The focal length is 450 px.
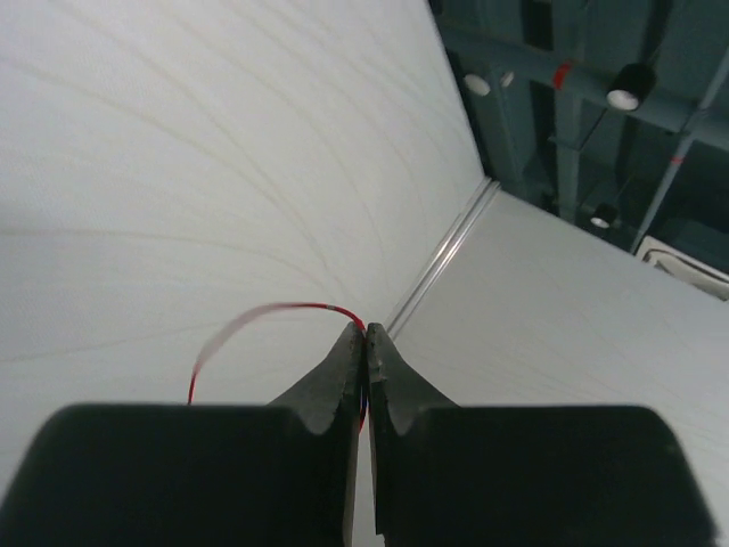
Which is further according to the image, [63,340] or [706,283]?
[706,283]

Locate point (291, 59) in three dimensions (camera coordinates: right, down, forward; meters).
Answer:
(-0.067, -0.192, 0.395)

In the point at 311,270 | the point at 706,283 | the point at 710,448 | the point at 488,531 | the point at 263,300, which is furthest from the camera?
the point at 706,283

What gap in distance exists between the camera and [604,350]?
0.766m

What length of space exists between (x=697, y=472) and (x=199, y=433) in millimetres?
874

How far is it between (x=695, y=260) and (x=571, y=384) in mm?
3336

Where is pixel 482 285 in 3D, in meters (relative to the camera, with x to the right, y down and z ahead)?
(0.230, 0.021, 0.881)

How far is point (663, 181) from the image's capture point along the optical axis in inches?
107.62

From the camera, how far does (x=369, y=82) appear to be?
48.4 cm

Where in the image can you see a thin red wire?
(273, 307)

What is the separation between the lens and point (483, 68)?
3.245 m

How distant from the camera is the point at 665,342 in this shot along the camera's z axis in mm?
732

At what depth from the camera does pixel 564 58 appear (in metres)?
2.439

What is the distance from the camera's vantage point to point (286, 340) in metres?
0.647

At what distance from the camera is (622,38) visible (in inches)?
111.27

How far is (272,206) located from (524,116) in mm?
3912

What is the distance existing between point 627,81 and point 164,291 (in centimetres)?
235.3

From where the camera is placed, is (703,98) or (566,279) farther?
(703,98)
